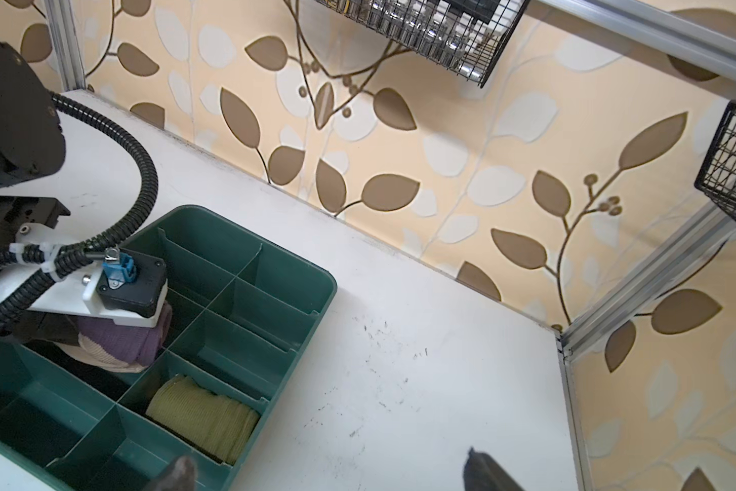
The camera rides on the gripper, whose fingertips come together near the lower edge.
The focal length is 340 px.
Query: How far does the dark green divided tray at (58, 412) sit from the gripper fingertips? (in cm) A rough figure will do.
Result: My estimate: 36 centimeters.
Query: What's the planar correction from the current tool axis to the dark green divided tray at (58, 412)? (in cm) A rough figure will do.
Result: Move the gripper 26 centimeters left and 16 centimeters down.
